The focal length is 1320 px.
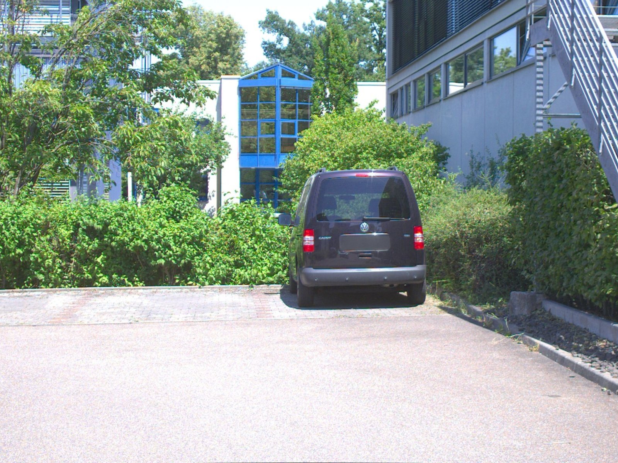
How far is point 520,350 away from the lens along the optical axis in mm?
13241

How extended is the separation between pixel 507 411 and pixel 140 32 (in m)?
15.9

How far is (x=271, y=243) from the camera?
2177 centimetres

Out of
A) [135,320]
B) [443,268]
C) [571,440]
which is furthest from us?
[443,268]

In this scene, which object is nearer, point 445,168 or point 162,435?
point 162,435

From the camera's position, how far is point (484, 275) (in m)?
17.5

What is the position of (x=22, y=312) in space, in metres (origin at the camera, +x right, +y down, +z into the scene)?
(-3.89, 1.09, 17.96)

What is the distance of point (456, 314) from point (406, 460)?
28.6 ft

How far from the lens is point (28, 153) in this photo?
78.5 ft

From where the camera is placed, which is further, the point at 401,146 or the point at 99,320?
the point at 401,146

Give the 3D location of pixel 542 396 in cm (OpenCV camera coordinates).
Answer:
(184, 129, 1045)

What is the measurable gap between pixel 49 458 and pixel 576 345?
6.23 m

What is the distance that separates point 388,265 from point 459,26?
758 inches

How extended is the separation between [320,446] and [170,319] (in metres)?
8.34

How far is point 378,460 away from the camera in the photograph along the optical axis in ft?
26.1

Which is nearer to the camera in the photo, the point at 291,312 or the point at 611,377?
the point at 611,377

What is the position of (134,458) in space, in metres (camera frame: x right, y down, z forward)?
(-1.06, 1.37, 8.03)

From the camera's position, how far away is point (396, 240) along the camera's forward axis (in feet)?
57.0

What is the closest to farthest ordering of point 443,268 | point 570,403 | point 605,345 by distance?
point 570,403 < point 605,345 < point 443,268

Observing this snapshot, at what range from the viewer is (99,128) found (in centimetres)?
2372

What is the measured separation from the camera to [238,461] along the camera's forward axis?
7.90 m

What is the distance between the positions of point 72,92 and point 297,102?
47340 millimetres

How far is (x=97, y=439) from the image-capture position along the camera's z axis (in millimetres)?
8815
